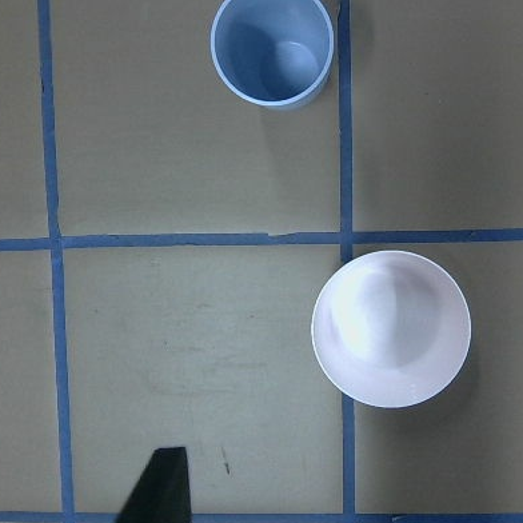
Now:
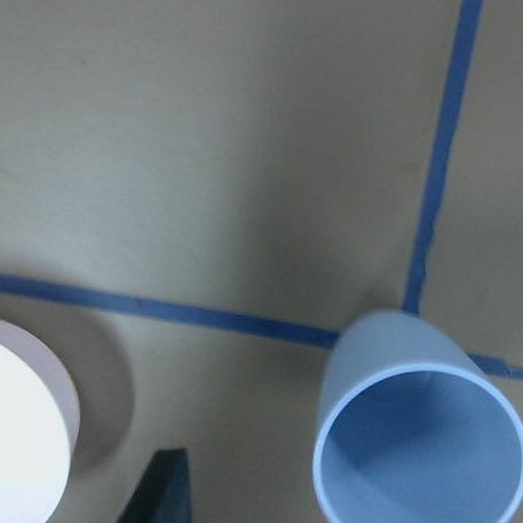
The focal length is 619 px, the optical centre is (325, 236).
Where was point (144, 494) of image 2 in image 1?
on the gripper
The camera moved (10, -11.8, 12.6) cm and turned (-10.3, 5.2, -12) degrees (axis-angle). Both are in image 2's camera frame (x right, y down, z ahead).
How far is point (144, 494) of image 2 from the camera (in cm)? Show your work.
Same point in image 1: it moves with the camera, so can't triangulate
Estimated depth ~ 12.3 cm
